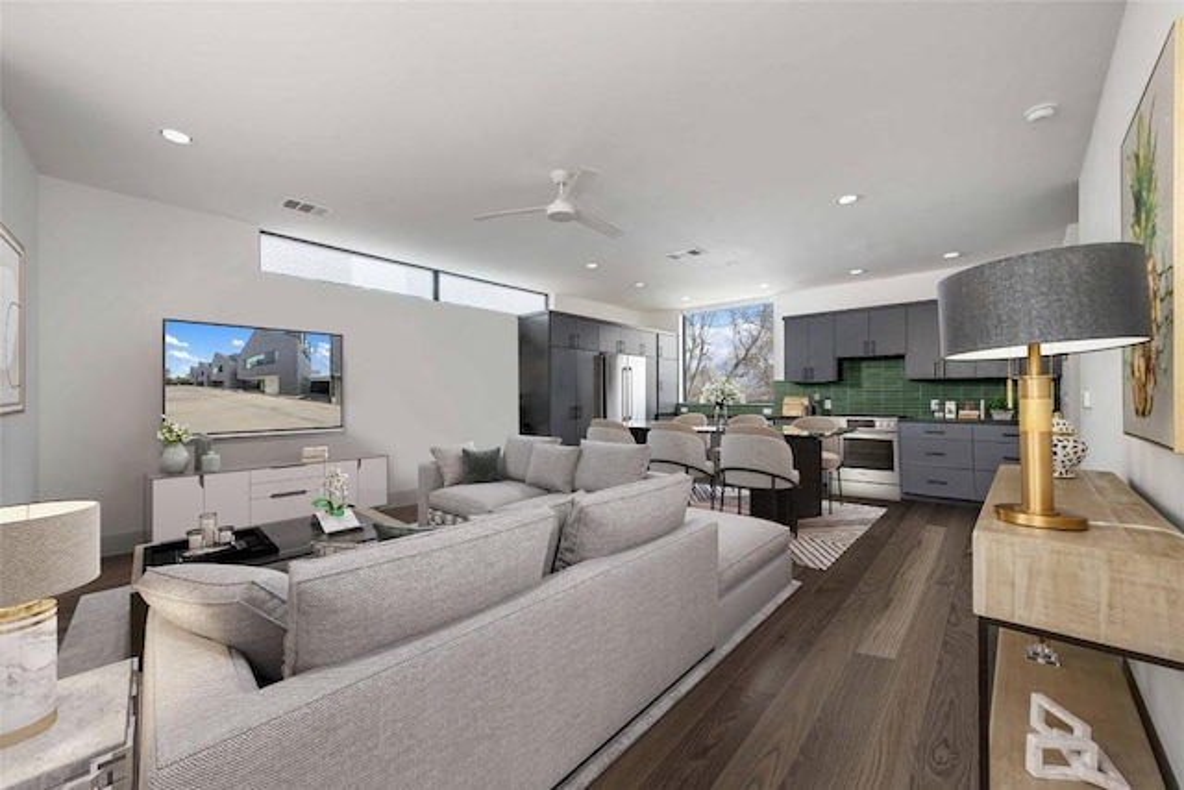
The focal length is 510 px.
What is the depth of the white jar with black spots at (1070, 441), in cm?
178.2
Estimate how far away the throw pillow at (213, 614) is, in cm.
117.9
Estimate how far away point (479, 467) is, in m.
4.281
